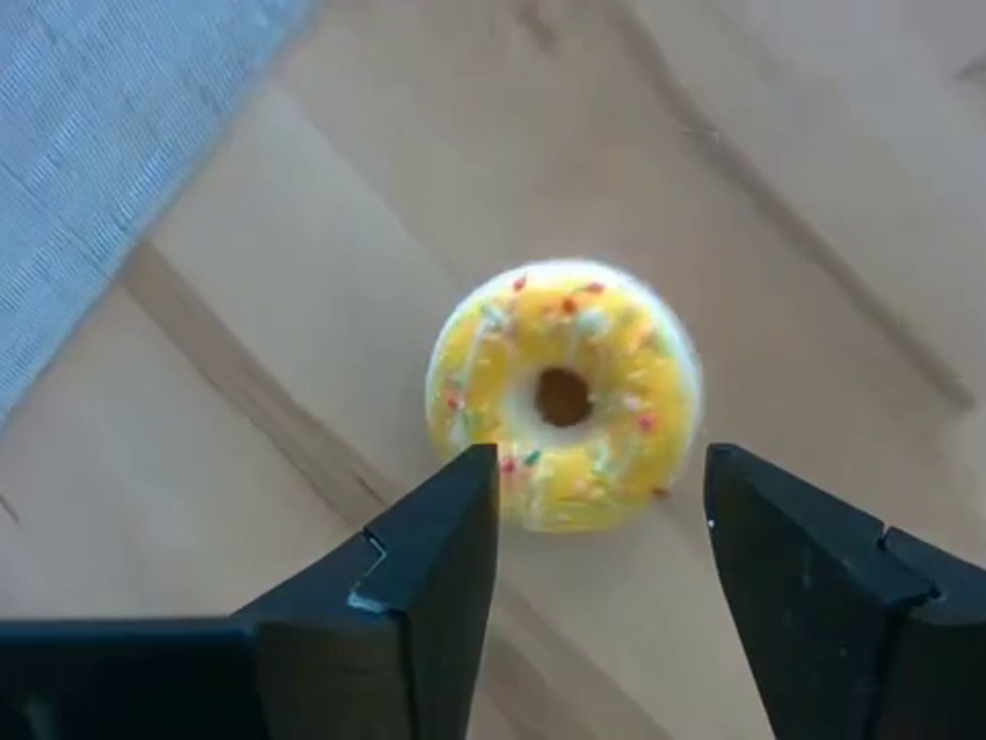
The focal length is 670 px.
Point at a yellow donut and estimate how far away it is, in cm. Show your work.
Location: (563, 395)
Edge pixels: (465, 298), (666, 486)
Apparent size = √((666 - 465)² + (486 - 298)²) = 275 px
Real size ≈ 5.0 cm
Depth = focal length · real size / apparent size = 670 · 5.0 / 275 = 12.2 cm
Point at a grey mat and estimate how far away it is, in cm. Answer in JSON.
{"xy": [42, 186], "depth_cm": 14.7}
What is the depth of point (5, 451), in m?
0.158
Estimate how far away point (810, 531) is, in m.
0.074
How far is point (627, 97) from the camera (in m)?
0.126
